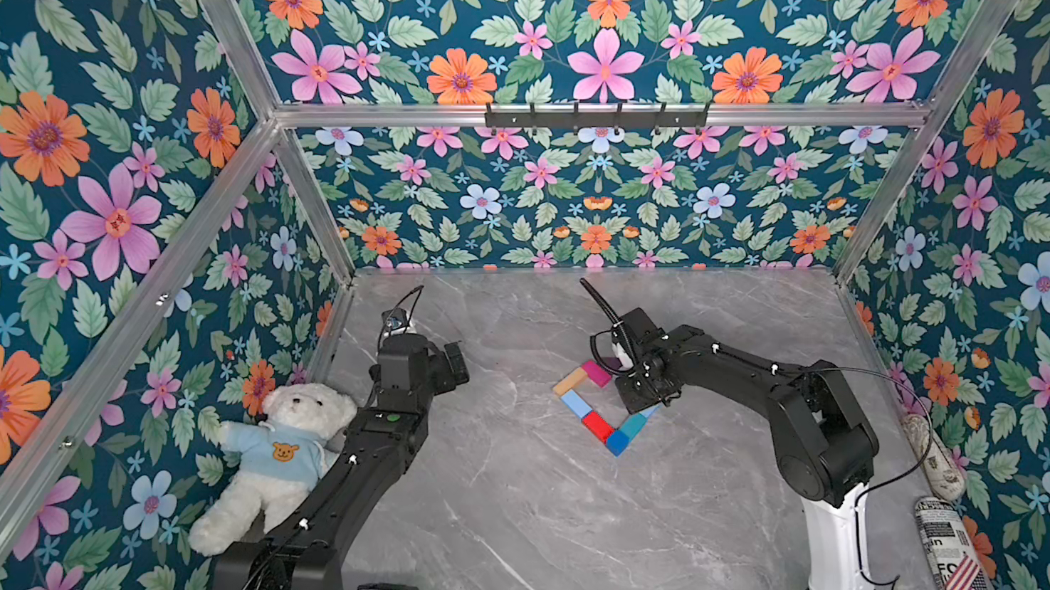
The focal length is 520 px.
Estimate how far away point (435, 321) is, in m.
1.141
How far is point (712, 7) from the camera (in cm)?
82.2
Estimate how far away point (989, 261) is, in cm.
84.6
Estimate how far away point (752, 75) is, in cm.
90.9
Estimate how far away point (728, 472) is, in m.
0.921
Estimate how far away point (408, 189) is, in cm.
109.1
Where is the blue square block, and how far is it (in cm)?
(617, 440), 94.6 cm
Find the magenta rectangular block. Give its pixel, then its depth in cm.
(594, 371), 102.9 cm
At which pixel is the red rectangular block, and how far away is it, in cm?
(596, 424), 97.9 cm
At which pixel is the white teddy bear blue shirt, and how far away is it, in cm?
(277, 454), 84.9 cm
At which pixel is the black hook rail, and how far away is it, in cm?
(497, 114), 93.5 cm
